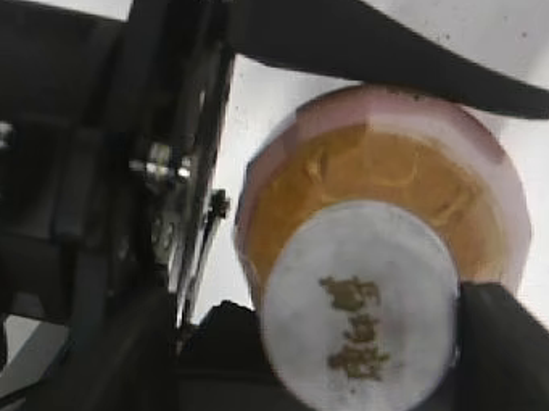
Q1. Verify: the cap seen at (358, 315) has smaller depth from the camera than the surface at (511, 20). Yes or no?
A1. Yes

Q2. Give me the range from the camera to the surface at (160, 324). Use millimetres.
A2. Roughly 107 mm from the viewpoint.

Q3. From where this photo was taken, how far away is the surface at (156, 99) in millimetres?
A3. About 141 mm.

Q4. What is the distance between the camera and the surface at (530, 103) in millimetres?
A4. Roughly 161 mm from the viewpoint.

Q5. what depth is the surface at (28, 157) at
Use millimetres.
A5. Around 134 mm.

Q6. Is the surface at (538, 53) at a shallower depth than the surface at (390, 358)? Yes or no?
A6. No

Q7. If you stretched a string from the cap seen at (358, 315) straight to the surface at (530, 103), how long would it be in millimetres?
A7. The distance is about 75 mm.

